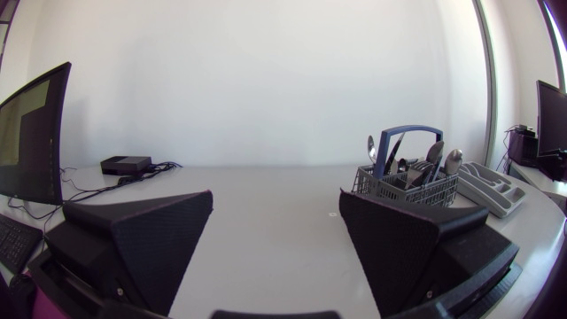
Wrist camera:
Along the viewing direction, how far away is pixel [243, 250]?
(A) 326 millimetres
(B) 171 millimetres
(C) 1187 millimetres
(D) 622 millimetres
A
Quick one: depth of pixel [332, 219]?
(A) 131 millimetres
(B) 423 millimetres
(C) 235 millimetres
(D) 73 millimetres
B
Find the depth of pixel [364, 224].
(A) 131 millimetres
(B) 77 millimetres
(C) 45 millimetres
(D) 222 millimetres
B
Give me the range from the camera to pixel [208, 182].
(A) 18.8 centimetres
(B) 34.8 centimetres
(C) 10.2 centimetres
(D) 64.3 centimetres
D
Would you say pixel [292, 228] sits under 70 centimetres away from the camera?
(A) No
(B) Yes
B
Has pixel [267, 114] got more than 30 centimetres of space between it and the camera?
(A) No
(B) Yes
B
